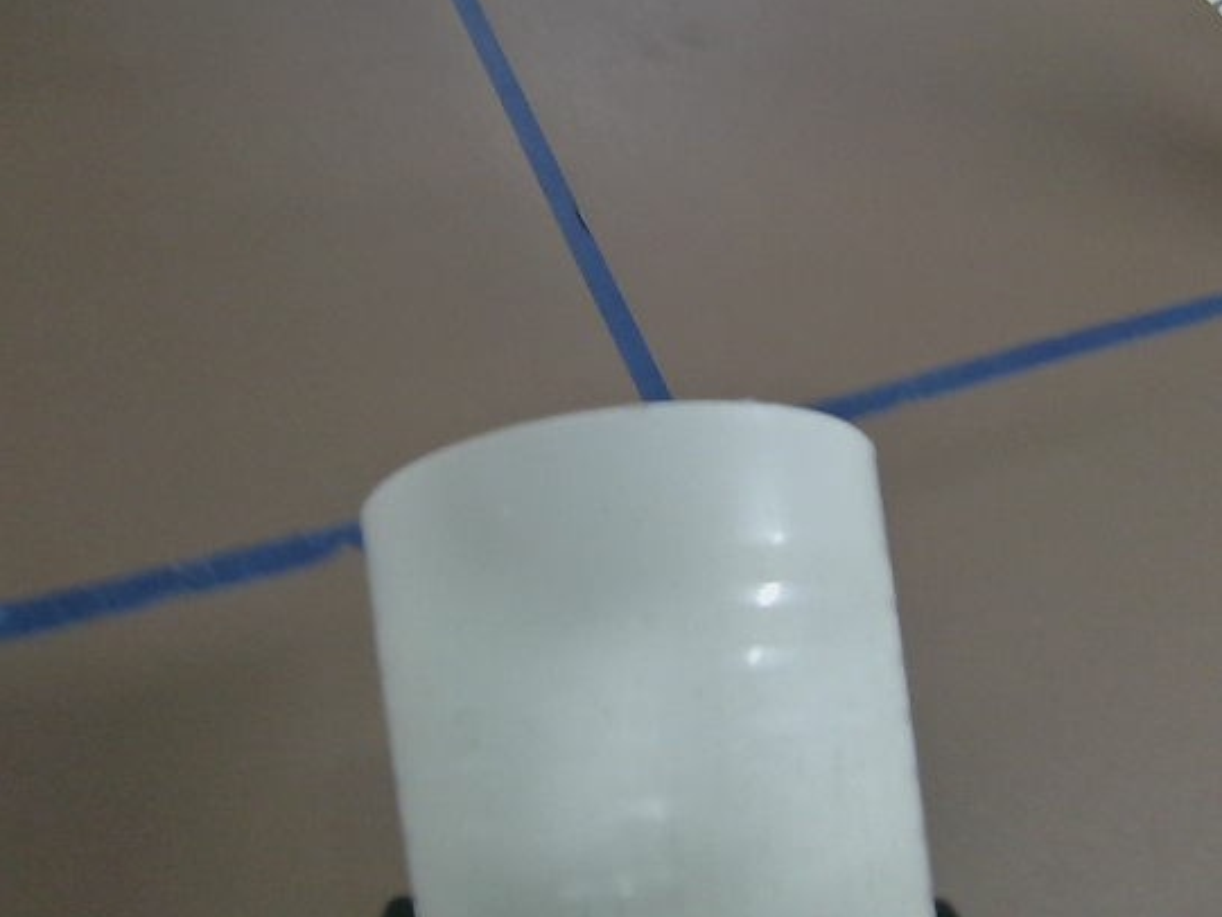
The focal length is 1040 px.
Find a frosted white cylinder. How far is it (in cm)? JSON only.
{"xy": [644, 680], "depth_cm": 10.2}
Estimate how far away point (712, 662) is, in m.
0.103
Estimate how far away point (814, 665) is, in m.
0.109
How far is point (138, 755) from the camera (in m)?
0.236
